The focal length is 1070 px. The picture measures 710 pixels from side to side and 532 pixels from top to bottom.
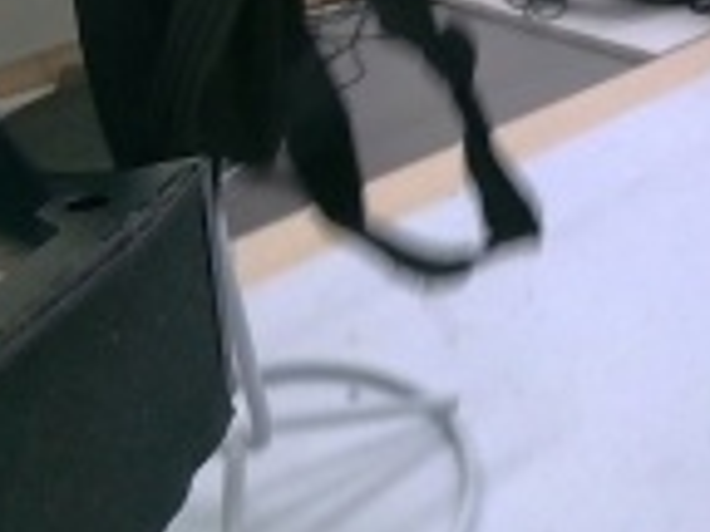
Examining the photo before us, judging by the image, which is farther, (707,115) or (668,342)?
(707,115)

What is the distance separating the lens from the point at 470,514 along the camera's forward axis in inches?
12.89

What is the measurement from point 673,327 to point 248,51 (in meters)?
0.248

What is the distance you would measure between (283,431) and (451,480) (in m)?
0.064

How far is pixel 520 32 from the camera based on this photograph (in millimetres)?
2530

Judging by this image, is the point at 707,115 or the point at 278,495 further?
the point at 707,115

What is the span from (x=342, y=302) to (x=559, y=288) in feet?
0.285

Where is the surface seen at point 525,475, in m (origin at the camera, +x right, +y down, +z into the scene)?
(0.054, 0.066, 0.340)

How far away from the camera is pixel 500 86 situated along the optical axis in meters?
2.251

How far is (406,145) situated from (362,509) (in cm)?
179.7

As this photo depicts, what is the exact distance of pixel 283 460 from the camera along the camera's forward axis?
0.366m

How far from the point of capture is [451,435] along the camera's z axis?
0.361m

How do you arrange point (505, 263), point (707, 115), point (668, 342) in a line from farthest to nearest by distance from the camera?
point (707, 115) → point (505, 263) → point (668, 342)

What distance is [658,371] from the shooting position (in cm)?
36.9

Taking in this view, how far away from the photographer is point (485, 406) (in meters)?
0.371

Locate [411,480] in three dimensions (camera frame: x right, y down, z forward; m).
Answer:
(0.019, 0.067, 0.347)

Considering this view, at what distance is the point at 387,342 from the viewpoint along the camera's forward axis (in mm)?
413

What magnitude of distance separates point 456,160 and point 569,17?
2.076 metres

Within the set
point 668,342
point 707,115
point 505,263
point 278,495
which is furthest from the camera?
point 707,115

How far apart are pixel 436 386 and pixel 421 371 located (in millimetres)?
11

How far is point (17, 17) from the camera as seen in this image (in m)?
1.882

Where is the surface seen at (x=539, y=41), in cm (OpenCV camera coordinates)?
(43.1, -52.3, 244.9)
